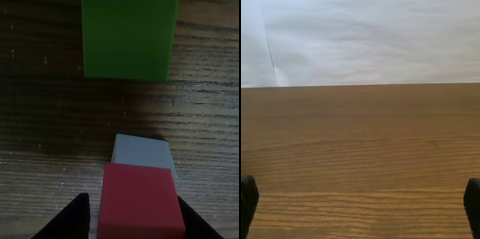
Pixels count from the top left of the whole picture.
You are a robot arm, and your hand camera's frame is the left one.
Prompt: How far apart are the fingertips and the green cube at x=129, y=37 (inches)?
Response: Approximately 2.7 in

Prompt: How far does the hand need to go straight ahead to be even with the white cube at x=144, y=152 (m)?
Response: Approximately 0.014 m

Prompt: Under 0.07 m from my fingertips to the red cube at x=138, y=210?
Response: Yes

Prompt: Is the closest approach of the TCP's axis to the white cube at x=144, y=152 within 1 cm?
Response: No

